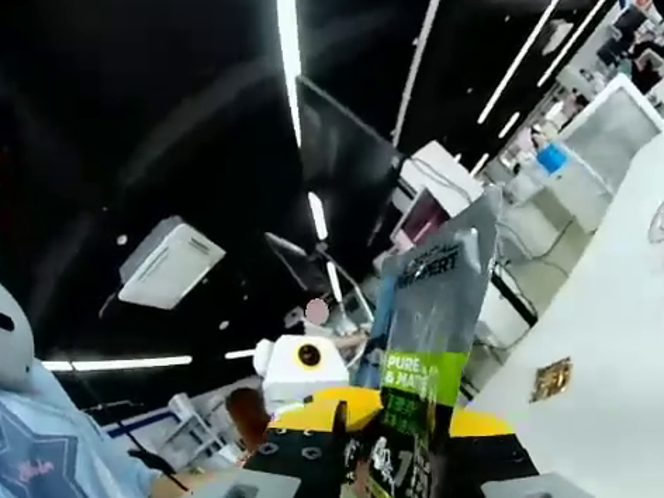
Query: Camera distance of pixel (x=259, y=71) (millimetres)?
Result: It's 1906 mm away.
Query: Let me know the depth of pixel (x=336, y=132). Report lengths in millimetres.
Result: Roughly 678 mm from the viewpoint.
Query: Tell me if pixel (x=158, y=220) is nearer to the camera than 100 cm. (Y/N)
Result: N
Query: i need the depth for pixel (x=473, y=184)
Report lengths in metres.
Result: Around 3.932 m.
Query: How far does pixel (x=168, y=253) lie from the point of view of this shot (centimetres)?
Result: Approximately 217.8 cm.
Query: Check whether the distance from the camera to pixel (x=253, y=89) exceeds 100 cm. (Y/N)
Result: Y
